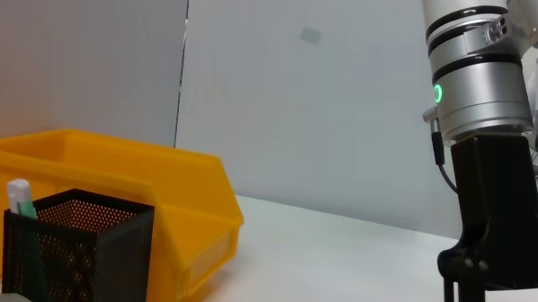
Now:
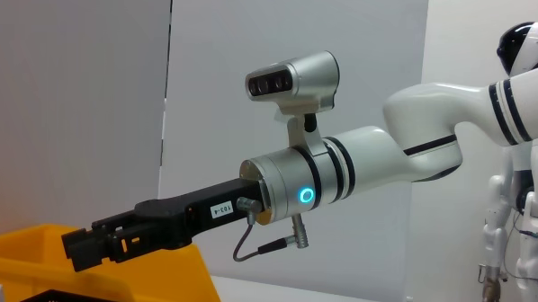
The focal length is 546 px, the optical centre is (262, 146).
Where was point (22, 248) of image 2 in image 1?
[44, 150]
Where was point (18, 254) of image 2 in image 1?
[39, 156]
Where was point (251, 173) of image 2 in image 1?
moved
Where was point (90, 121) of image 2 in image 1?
[112, 26]
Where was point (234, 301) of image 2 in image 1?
[251, 218]
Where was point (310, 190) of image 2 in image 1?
moved
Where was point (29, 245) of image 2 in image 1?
[50, 148]
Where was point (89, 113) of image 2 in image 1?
[111, 17]
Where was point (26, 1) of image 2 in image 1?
out of view
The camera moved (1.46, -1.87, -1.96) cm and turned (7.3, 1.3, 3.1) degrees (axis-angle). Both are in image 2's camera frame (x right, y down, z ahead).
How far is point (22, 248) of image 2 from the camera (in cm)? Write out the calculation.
In image 1: (44, 150)
Lens distortion: small
Without the rotation = (44, 150) rotated by (-7.3, -1.3, -3.1) degrees = (30, 233)
Disparity in y = 233 − 248 = -15 px
Pixels from centre = 233 − 146 = 87 px
Depth = (focal length × move down − pixels from centre × move ahead) / disparity = (546 × (-1.87) − 87 × (-1.96)) / (-15) = (-1021.02 − (-170.52)) / (-15) = -850.5 / (-15) = 56.7 cm
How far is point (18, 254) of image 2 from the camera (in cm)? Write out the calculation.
In image 1: (39, 156)
Lens distortion: small
Without the rotation = (39, 156) rotated by (-7.3, -1.3, -3.1) degrees = (24, 239)
Disparity in y = 239 − 254 = -15 px
Pixels from centre = 239 − 146 = 93 px
Depth = (focal length × move down − pixels from centre × move ahead) / disparity = (546 × (-1.87) − 93 × (-1.96)) / (-15) = (-1021.02 − (-182.28)) / (-15) = -838.74 / (-15) = 55.9 cm
